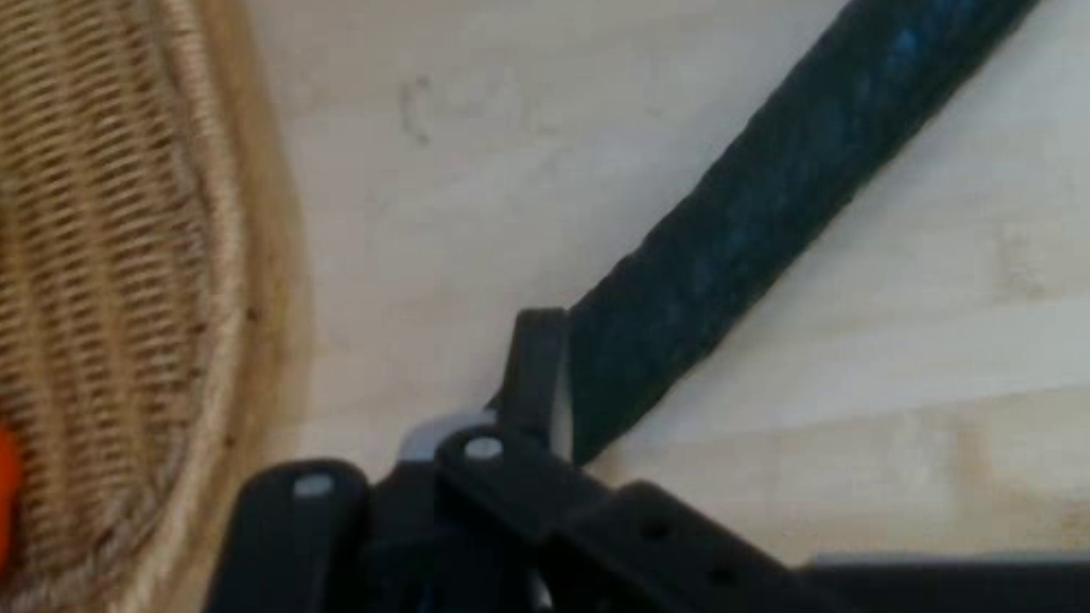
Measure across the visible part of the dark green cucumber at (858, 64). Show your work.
Physical size ≈ 3.6 cm
Edge pixels: (824, 34), (922, 120)
Size in pixels = √((922 - 824)² + (120 - 34)²) = 130 px
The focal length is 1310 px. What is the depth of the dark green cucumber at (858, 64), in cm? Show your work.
Depth = focal length × physical size / size in pixels = 1310 × 3.6 / 130 = 36.3 cm
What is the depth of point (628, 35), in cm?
41.7
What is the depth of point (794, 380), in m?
0.38
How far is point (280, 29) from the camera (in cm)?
44.7
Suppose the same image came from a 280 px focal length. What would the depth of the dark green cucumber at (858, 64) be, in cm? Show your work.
Depth = focal length × physical size / size in pixels = 280 × 3.6 / 130 = 7.8 cm
